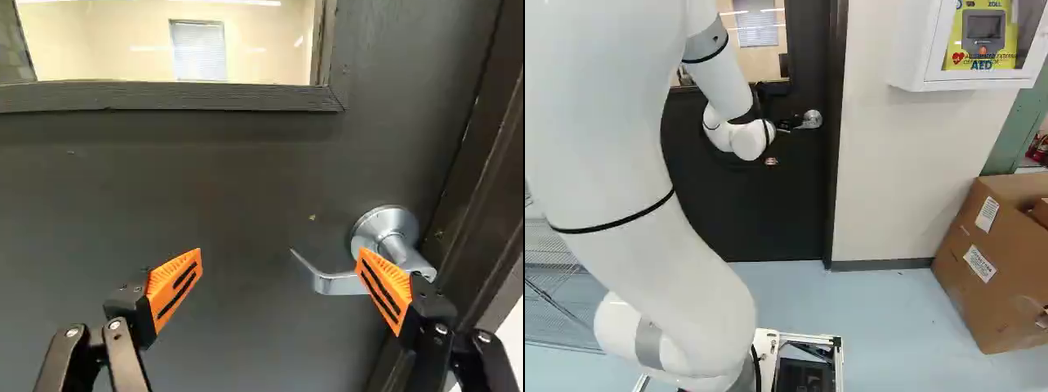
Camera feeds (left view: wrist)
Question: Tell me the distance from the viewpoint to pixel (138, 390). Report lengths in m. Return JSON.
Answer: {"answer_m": 0.077}

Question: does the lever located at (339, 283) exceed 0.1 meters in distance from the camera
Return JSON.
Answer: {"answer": true}

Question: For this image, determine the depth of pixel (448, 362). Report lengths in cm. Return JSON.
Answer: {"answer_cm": 8.1}

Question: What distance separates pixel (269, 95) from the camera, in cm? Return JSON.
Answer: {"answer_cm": 17.8}

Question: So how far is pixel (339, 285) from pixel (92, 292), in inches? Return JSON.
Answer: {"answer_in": 11.2}

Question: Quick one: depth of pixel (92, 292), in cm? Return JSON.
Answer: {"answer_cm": 25.3}

